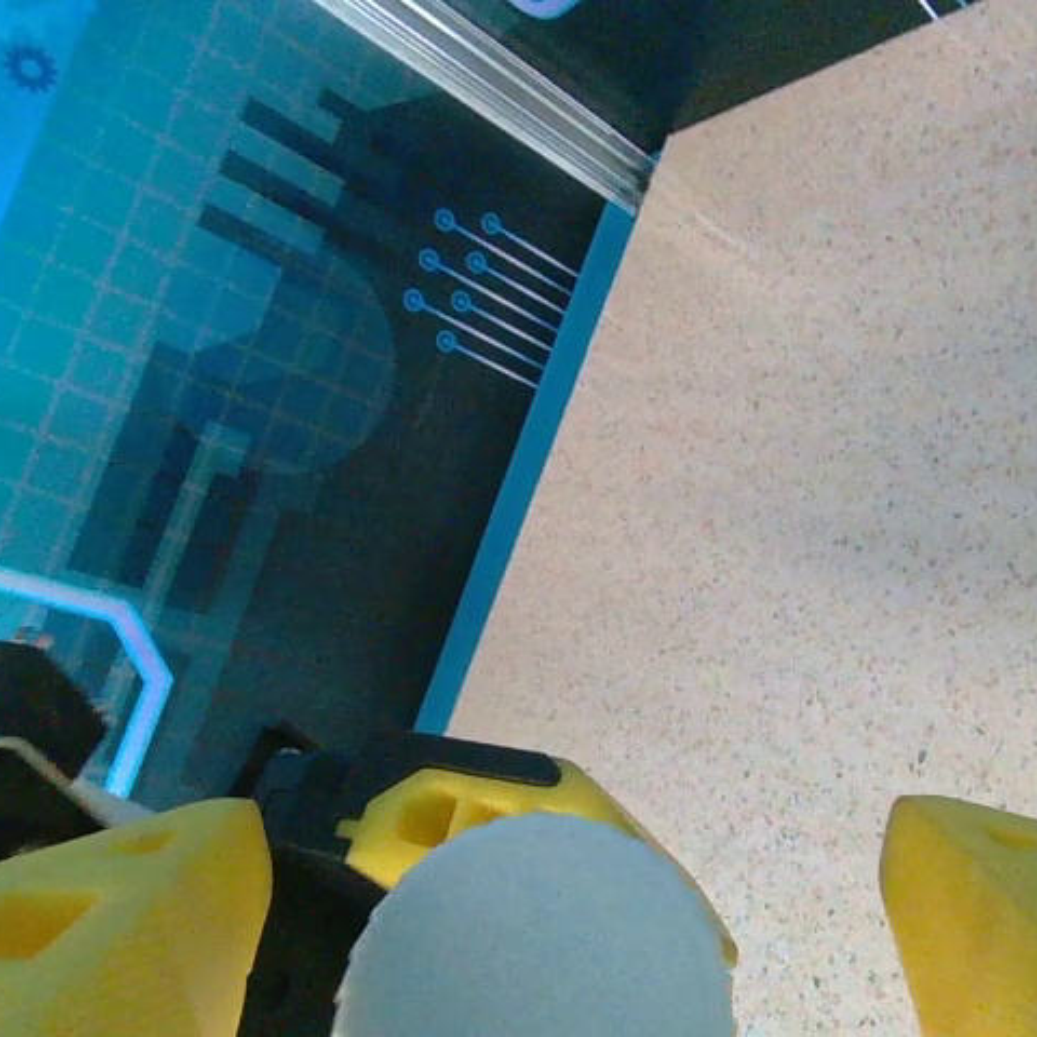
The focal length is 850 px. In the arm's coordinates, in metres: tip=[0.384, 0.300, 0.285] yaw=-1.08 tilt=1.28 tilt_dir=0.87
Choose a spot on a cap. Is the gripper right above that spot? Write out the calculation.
Cap: at (536, 932)
Going straight down, the gripper lands at: (573, 841)
Error right in the picture ≈ -0.003 m
Error up in the picture ≈ -0.010 m
Picture right, in the arm's axes = (cos(yaw), sin(yaw)) = (cos(-1.08), sin(-1.08)) = (0.471, -0.882)
Picture up, in the arm's axes = (-sin(yaw), cos(yaw)) = (0.882, 0.471)
Move = error right × picture right + error up × picture up = -0.003 × (0.471, -0.882) + (-0.010) × (0.882, 0.471) = (-0.010, -0.002) m
Goal = tip + move = (0.384, 0.300) + (-0.010, -0.002) = (0.374, 0.298) m
Length of the move = √((-0.010)² + (-0.002)²) = 0.010 m
Lined up (within 0.02 m)? 0.010 < 0.02, so yes
